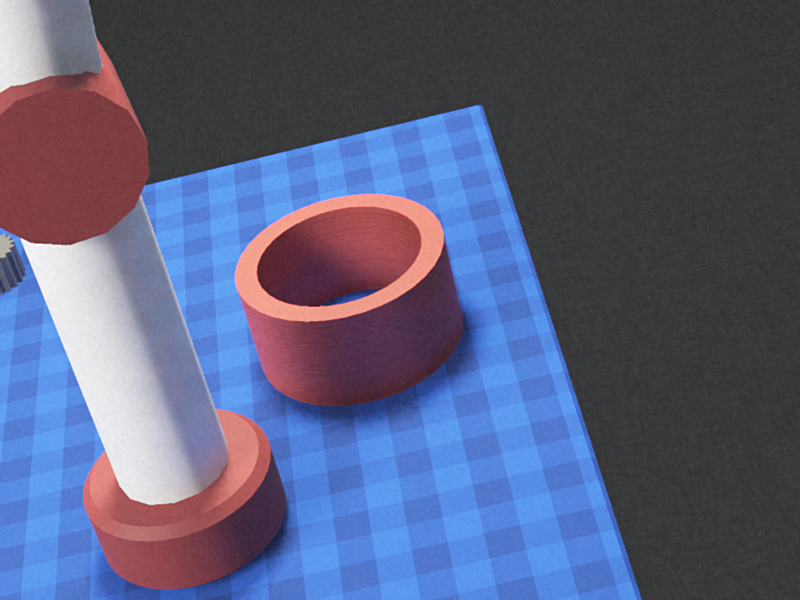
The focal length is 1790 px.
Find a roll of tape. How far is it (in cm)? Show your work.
Position in the image: (365, 330)
Edge pixels: (249, 325), (452, 275)
Size in pixels = √((452 − 249)² + (325 − 275)²) = 209 px
Actual size ≈ 9.3 cm
Distance from the camera = focal length × actual size ÷ size in pixels = 1790 × 9.3 ÷ 209 = 79.7 cm
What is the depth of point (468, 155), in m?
0.939
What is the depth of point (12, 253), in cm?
92.0
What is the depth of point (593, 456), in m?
0.734
